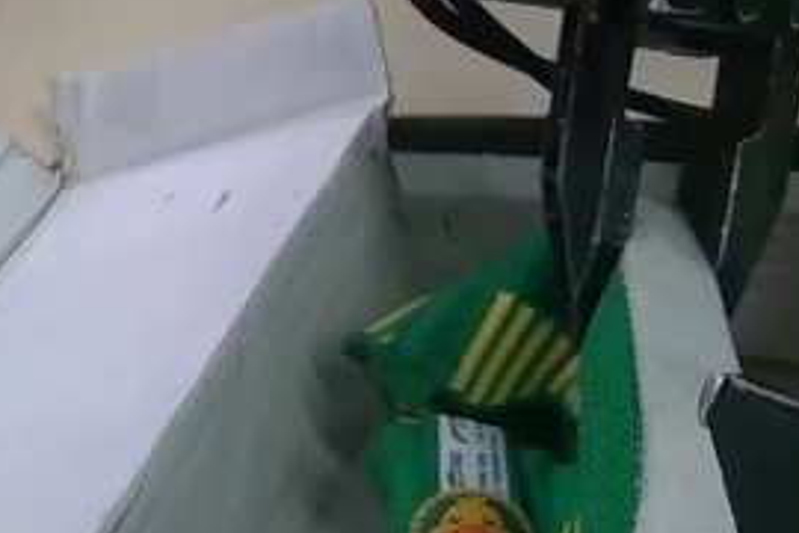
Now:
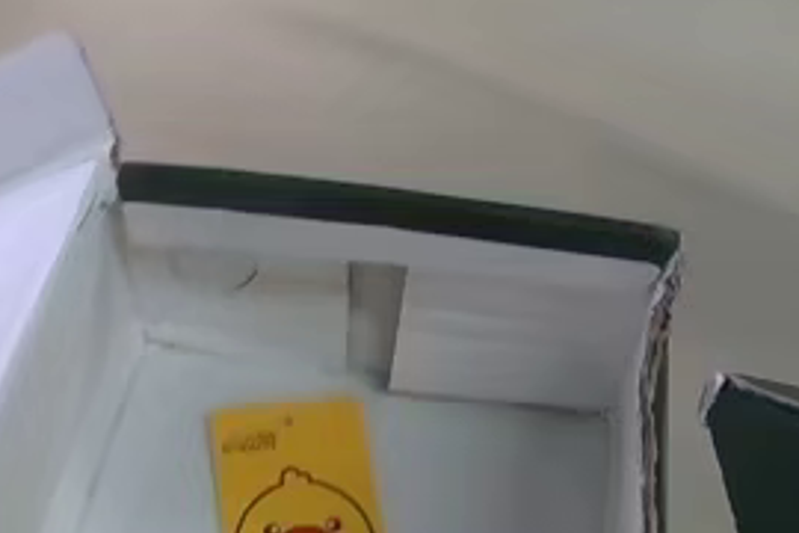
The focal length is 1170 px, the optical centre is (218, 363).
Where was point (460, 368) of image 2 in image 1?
hidden
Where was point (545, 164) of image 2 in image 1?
hidden
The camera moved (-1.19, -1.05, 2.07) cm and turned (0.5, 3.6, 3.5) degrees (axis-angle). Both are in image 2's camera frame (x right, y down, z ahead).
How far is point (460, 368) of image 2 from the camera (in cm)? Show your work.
Match in image 1: hidden, so can't triangulate
Estimated depth: about 27.4 cm
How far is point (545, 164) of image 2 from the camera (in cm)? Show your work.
Match in image 1: hidden, so can't triangulate
Estimated depth: about 32.6 cm
